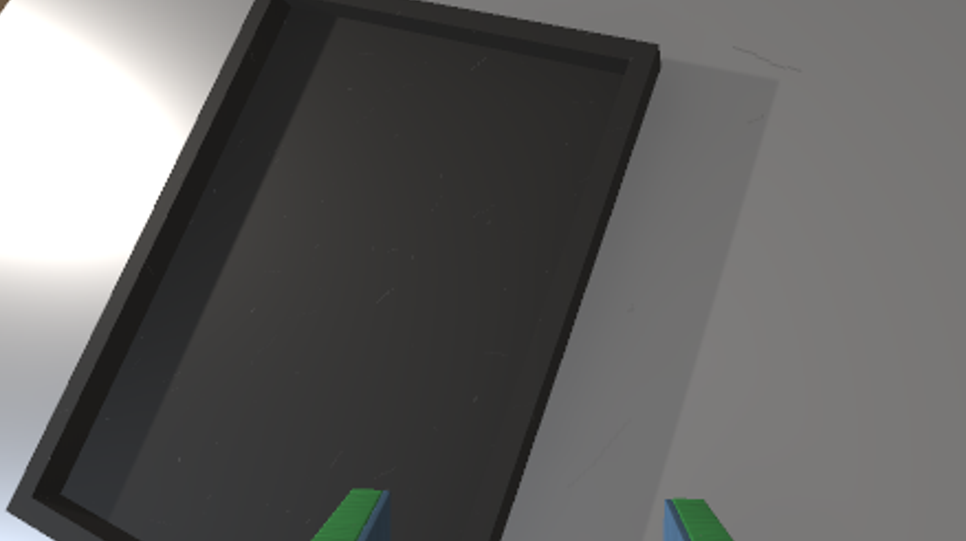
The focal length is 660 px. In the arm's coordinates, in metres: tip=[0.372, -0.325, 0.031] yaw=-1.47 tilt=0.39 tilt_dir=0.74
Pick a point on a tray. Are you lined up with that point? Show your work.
Tray: at (346, 295)
Going straight down, the gripper lands at: (554, 519)
Gap right in the picture ≈ -0.064 m
Gap up in the picture ≈ 0.058 m
Picture right, in the arm's axes = (cos(yaw), sin(yaw)) = (cos(-1.47), sin(-1.47)) = (0.101, -0.995)
Picture up, in the arm's axes = (-sin(yaw), cos(yaw)) = (0.995, 0.101)
Move = gap right · picture right + gap up · picture up = -0.064 · (0.101, -0.995) + 0.058 · (0.995, 0.101) = (0.051, 0.070) m
Goal = tip + move = (0.372, -0.325) + (0.051, 0.070) = (0.423, -0.255) m
Length of the move = √(0.051² + 0.070²) = 0.087 m
Lined up (within 0.02 m)? 0.087 ≥ 0.02, so no
